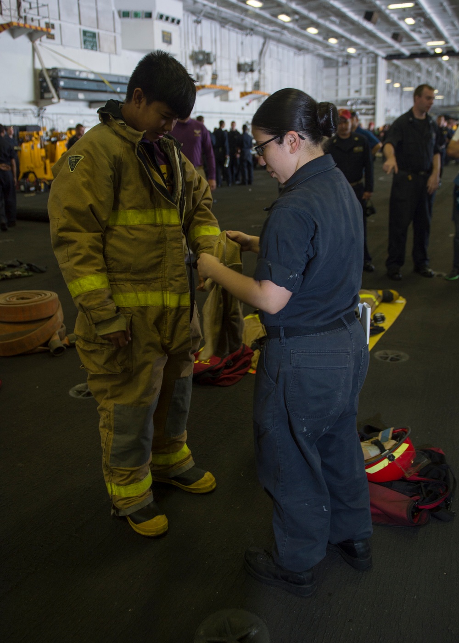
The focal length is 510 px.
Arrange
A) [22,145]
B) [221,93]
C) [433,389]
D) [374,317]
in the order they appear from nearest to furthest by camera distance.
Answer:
[433,389]
[374,317]
[22,145]
[221,93]

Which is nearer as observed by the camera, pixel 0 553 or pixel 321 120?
pixel 321 120

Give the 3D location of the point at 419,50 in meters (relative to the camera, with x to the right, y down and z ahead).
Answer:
(12.77, -18.20, 34.50)

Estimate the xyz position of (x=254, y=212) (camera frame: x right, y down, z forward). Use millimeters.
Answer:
(529, -2256, 10656)

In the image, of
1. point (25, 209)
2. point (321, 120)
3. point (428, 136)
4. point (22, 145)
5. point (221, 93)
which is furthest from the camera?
point (221, 93)

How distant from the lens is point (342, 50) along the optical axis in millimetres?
33250

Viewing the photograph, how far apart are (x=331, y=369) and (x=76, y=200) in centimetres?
96

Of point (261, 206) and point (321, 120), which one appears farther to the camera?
point (261, 206)

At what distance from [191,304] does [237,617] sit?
110 centimetres

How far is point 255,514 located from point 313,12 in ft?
90.1

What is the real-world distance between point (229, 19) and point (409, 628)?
27136mm

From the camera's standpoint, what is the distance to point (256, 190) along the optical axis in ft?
50.0

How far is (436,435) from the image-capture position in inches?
107

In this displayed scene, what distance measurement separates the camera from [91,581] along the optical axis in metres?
1.85

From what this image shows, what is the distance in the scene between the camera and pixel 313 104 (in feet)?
4.70

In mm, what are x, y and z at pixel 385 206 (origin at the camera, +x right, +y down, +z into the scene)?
(3462, -2547, 11359)

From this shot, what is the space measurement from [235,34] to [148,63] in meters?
27.9

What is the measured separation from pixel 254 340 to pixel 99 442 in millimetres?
1495

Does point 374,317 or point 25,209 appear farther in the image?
point 25,209

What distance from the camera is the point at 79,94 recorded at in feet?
57.4

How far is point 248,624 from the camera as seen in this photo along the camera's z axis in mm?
1659

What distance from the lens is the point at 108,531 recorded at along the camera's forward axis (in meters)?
2.10

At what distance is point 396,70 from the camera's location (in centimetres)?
4100
